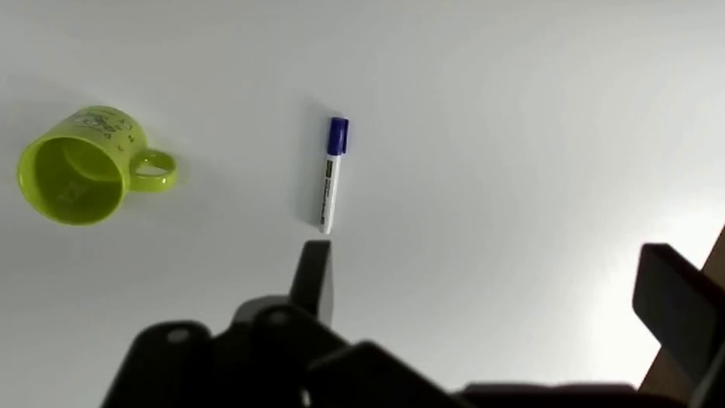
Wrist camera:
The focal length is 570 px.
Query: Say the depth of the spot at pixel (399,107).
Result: 23 inches
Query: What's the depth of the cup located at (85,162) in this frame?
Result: 23 inches
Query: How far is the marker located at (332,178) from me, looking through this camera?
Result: 24 inches
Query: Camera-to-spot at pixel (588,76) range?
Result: 24 inches
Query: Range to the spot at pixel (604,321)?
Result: 29 inches
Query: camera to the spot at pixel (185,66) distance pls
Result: 22 inches
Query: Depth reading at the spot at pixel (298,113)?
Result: 23 inches
